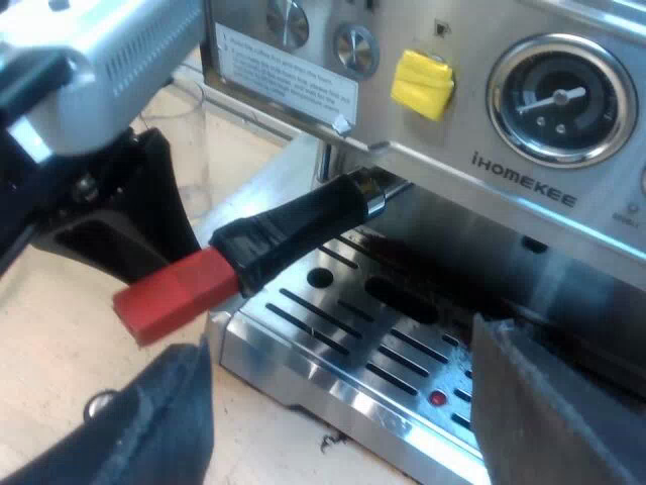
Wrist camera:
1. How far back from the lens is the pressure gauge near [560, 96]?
0.197m.
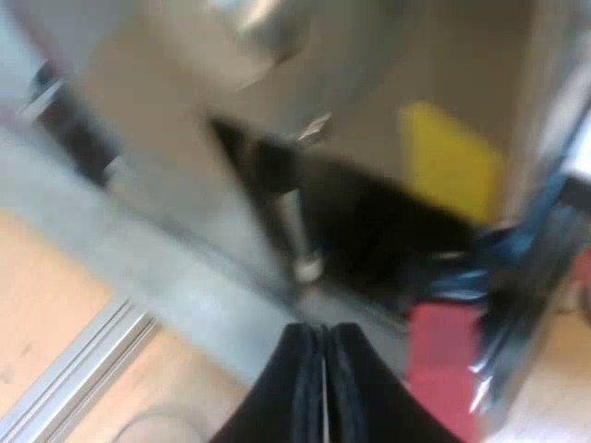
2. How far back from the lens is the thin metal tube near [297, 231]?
0.291m.
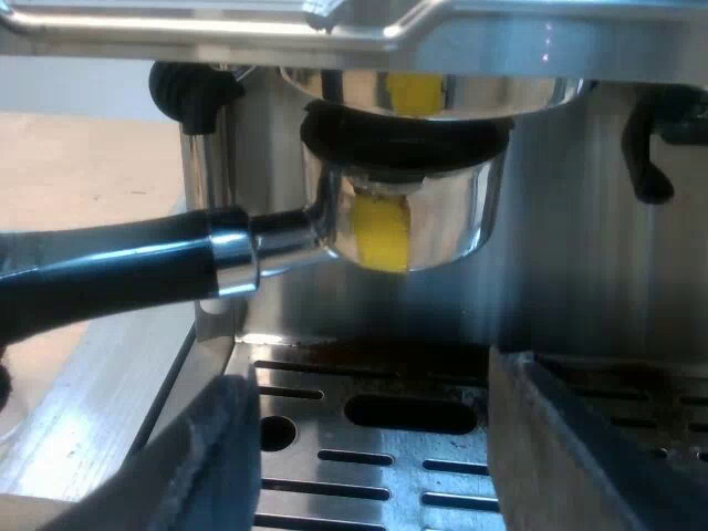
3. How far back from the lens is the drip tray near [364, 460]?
0.269m.
